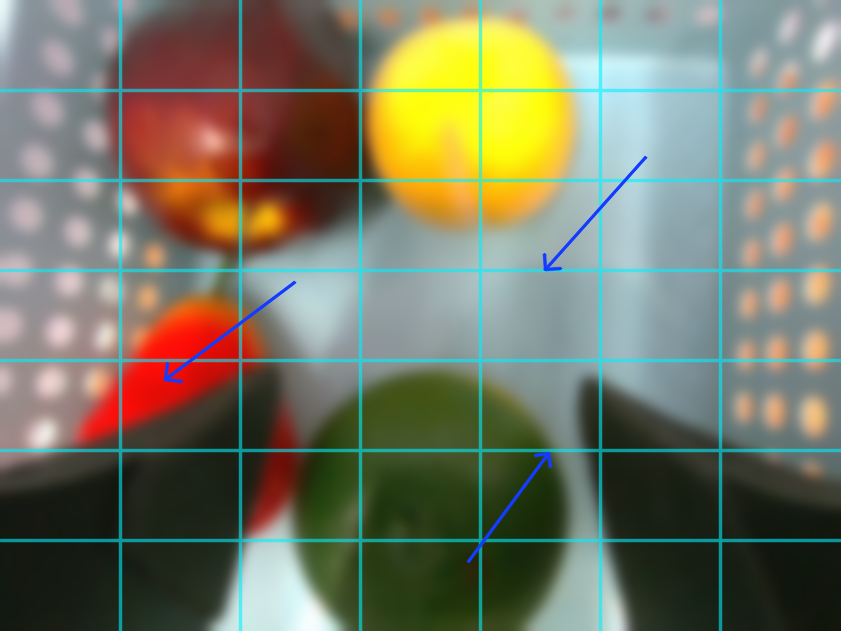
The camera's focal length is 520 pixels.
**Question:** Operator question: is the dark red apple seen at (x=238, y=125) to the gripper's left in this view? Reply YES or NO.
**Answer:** YES.

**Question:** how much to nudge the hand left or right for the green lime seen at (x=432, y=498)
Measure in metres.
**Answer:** 0.003 m to the right, more or less.

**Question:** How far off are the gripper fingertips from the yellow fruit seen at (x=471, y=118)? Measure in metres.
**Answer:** 0.073 m from the fingertips.

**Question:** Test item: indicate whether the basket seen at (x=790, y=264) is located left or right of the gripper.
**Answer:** My answer: right.

